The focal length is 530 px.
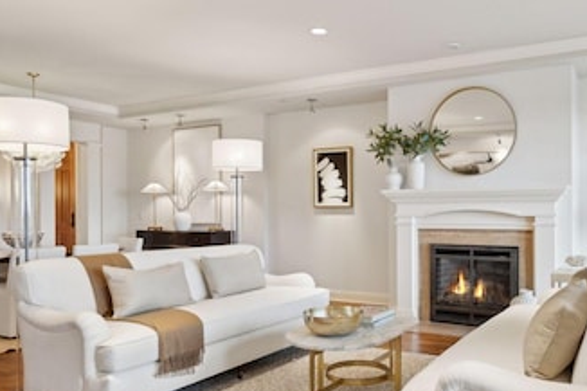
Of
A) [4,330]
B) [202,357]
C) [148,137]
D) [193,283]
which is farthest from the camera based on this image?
[148,137]

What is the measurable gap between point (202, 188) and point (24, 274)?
441 cm

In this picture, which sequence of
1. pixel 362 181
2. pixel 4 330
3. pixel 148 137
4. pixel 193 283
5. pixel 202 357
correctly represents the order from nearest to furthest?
1. pixel 202 357
2. pixel 193 283
3. pixel 4 330
4. pixel 362 181
5. pixel 148 137

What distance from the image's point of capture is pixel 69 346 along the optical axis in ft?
9.79

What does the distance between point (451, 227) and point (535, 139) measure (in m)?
1.14

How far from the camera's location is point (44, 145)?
361 cm

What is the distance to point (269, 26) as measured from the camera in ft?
14.1

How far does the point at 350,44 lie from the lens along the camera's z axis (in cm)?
464

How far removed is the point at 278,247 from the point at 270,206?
0.55m

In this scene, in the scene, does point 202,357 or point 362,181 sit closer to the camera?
point 202,357

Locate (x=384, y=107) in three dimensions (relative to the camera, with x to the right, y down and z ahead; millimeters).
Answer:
(1091, -1031, 6251)

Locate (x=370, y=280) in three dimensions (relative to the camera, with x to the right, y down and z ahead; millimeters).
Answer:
(929, 1012, 6255)

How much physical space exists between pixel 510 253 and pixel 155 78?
411 centimetres

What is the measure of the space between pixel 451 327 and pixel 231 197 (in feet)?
11.8

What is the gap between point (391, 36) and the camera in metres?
4.42

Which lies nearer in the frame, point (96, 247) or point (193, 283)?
point (193, 283)

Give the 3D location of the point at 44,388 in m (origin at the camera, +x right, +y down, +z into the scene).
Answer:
(-1.36, 1.08, 3.14)

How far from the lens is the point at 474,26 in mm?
4078

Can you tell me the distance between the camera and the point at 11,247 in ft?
18.1

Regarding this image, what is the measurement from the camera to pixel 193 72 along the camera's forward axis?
5.82 m

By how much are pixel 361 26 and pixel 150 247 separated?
4586mm

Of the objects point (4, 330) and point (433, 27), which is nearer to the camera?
point (433, 27)

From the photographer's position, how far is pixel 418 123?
5296 mm
